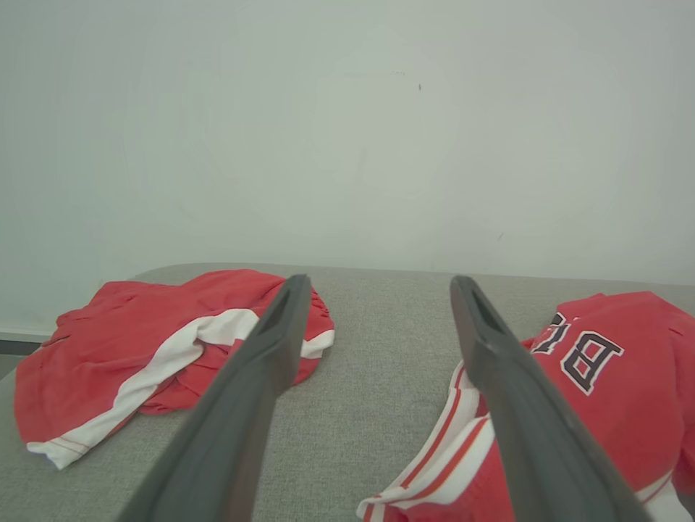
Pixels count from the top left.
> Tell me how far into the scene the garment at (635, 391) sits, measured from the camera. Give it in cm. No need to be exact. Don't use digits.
Nineteen centimetres
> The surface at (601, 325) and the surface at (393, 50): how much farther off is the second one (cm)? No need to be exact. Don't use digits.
Thirty centimetres
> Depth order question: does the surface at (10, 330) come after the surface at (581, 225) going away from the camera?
Yes
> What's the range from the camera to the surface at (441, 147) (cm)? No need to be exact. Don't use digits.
Fifty-nine centimetres
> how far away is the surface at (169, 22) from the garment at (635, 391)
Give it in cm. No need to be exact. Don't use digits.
Seventy-one centimetres
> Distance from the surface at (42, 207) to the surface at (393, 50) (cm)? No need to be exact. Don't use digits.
Sixty-nine centimetres
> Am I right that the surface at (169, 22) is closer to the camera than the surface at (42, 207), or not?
Yes
